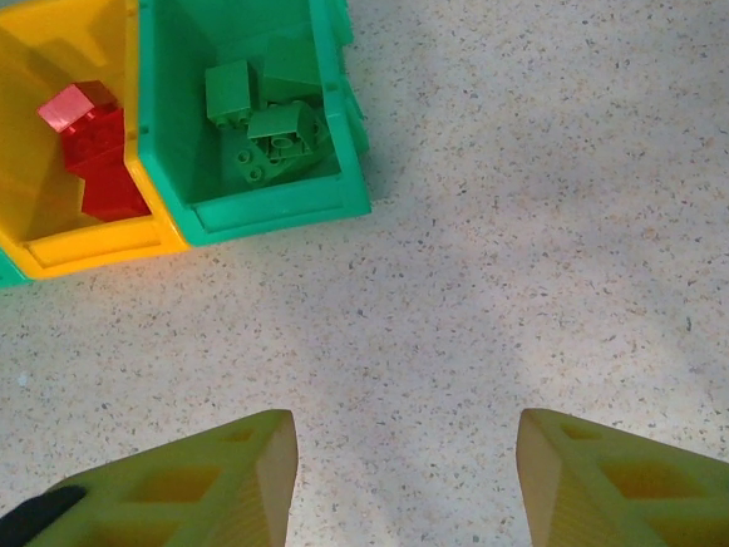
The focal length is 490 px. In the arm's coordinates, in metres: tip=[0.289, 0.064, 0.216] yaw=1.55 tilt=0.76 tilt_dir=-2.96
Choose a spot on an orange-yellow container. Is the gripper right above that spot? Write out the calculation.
Orange-yellow container: at (33, 85)
Where the gripper would land: (469, 407)
Gap right in the picture ~ -0.305 m
Gap up in the picture ~ 0.226 m
Picture right, in the arm's axes = (cos(yaw), sin(yaw)) = (cos(1.55), sin(1.55)) = (0.021, 1.000)
Picture up, in the arm's axes = (-sin(yaw), cos(yaw)) = (-1.000, 0.021)
Move = gap right * picture right + gap up * picture up = -0.305 * (0.021, 1.000) + 0.226 * (-1.000, 0.021) = (-0.232, -0.300) m
New position = tip + move = (0.289, 0.064) + (-0.232, -0.300) = (0.057, -0.236) m
Length of the move = sqrt((-0.232)**2 + (-0.300)**2) = 0.379 m
Lined up (within 0.02 m)? 0.379 >= 0.02, so no
